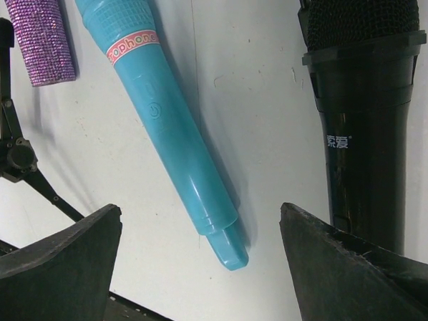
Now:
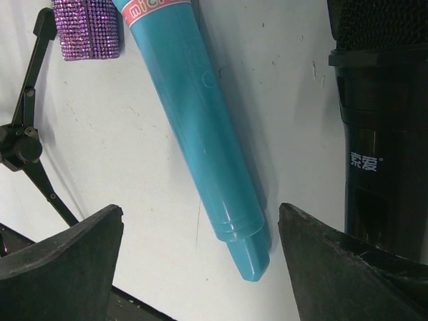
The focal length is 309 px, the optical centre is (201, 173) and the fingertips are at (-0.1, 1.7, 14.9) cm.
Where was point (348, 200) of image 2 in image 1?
[330, 181]
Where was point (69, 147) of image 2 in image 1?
[81, 160]
